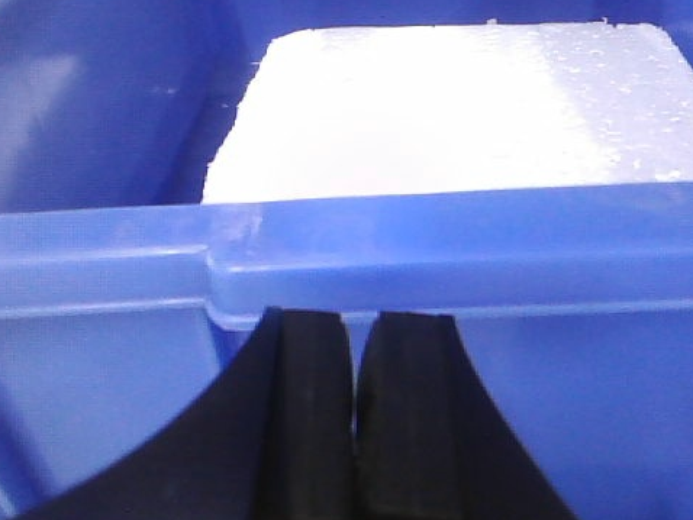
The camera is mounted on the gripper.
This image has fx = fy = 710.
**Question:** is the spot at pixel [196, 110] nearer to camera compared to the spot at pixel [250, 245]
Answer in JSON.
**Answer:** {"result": false}

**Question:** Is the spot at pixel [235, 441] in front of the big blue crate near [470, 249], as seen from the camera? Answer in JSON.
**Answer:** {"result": true}

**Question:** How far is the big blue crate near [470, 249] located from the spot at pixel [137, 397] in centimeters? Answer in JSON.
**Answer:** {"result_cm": 9.1}

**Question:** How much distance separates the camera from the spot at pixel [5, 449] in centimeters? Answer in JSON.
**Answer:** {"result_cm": 19.3}

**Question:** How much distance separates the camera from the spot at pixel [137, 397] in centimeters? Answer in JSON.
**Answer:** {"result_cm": 17.7}

